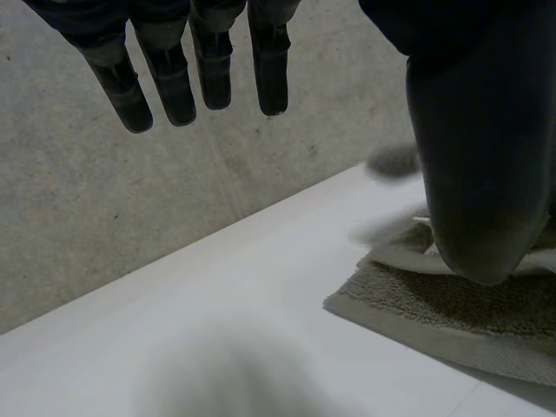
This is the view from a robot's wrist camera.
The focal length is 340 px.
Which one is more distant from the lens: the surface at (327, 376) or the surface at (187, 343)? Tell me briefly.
The surface at (187, 343) is farther.
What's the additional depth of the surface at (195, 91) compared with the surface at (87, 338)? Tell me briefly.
The surface at (195, 91) is 20.9 centimeters farther back.
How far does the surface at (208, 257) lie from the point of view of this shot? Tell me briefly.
Estimated at 54.3 centimeters.
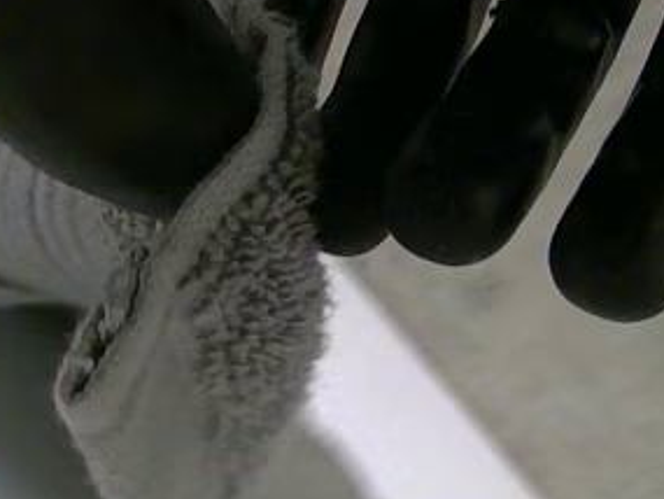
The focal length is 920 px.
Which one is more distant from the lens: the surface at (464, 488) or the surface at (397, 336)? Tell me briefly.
The surface at (397, 336) is farther.
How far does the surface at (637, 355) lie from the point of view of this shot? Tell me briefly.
Estimated at 60.5 centimeters.
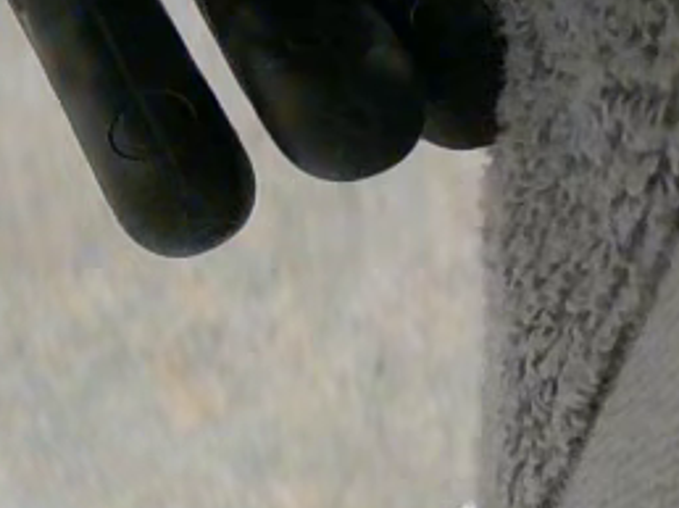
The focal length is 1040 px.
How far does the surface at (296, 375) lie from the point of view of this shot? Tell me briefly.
Estimated at 61.1 centimeters.
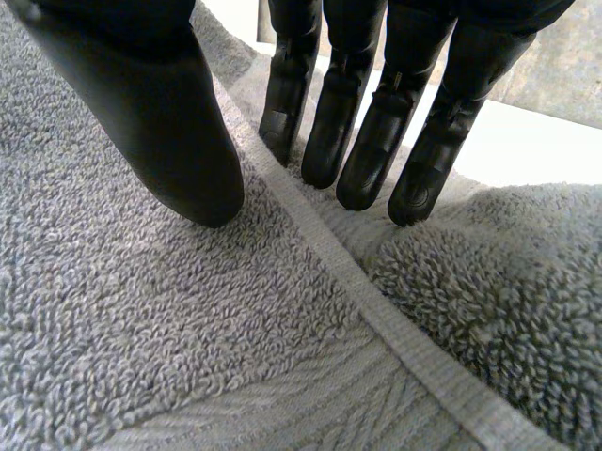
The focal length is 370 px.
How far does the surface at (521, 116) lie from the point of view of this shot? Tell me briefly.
Estimated at 52.0 centimeters.
